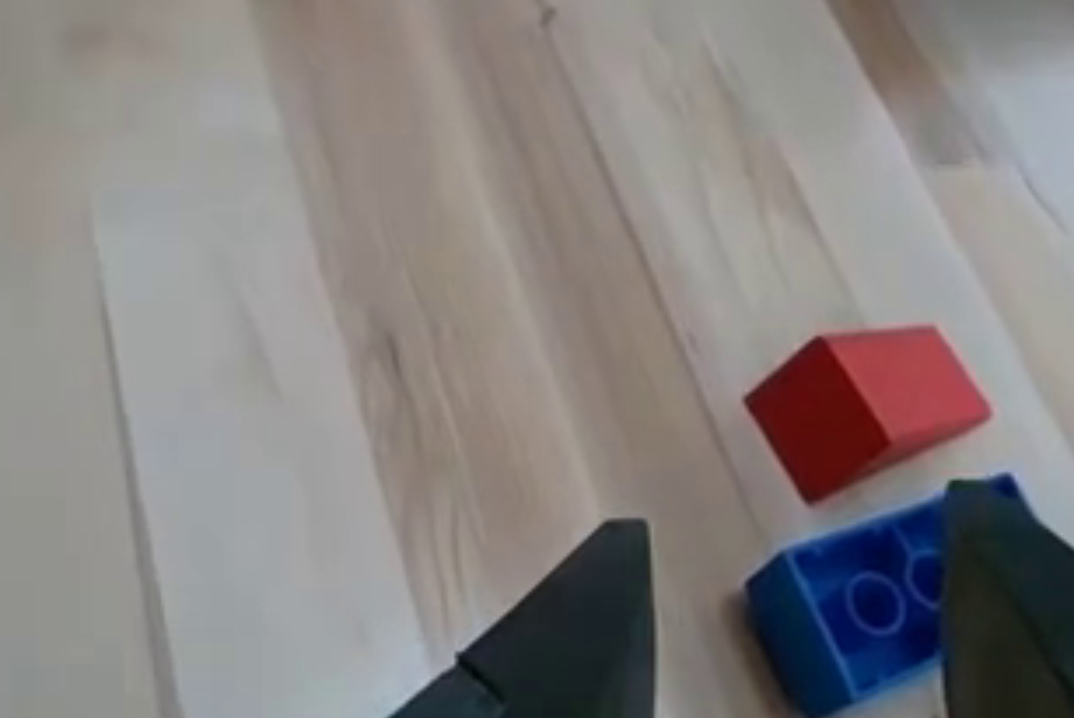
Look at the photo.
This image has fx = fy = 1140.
Input: If a curtain were drawn across the photo starting from the left edge, would the red block at (872, 394) be hidden before the centre is?
Output: no
Input: Splitting the image down the middle and listing items per half, on which half's list, right or left, does the red block at (872, 394) appear?
Output: right
